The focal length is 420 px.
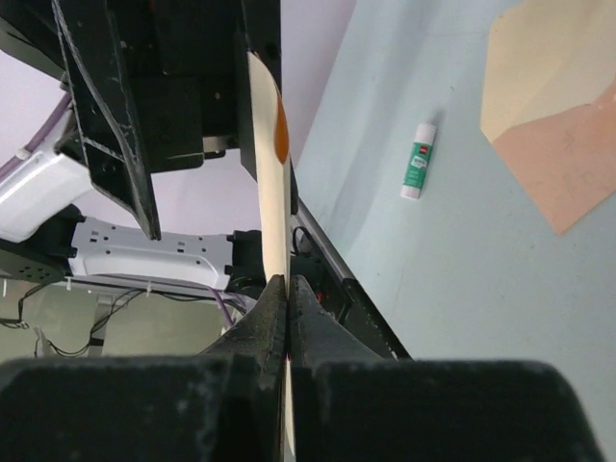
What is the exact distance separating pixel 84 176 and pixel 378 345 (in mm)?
348

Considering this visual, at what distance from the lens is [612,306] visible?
0.867ft

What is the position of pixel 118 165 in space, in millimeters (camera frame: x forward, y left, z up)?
(200, 94, 33)

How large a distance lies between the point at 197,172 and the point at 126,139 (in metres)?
0.68

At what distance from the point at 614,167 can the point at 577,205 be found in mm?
32

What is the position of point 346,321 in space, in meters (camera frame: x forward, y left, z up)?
(0.542, -0.049, -0.118)

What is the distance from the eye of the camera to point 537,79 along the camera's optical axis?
0.35 m

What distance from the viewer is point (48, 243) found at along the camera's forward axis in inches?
18.35

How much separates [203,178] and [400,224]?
483mm

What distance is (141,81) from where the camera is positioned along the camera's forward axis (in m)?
0.20

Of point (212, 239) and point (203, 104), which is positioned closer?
point (203, 104)

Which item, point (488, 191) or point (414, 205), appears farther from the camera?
point (414, 205)

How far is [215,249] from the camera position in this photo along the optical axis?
1.775ft

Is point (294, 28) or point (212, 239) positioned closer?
point (212, 239)

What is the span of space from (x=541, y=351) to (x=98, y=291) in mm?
827

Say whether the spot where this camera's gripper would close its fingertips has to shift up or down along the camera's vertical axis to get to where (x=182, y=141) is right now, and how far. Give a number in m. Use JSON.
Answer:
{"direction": "up", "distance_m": 0.066}

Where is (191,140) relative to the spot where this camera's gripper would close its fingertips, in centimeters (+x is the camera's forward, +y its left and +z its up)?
(7.2, 5.6, 6.7)

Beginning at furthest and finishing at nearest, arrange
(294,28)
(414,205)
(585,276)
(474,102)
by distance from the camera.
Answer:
1. (294,28)
2. (414,205)
3. (474,102)
4. (585,276)

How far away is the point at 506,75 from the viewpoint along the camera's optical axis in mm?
378

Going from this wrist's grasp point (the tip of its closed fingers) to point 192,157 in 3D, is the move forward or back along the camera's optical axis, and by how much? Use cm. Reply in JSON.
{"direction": "forward", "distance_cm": 7.7}

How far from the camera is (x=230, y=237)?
22.17 inches

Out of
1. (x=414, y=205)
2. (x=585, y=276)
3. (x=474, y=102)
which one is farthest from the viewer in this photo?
(x=414, y=205)

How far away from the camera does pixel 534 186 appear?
1.087ft

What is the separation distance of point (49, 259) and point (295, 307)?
1.517ft

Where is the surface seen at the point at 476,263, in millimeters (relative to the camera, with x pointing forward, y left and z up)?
(368, -147, -28)

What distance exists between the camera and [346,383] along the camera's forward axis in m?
0.03

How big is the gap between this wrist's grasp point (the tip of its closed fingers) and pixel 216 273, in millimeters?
397
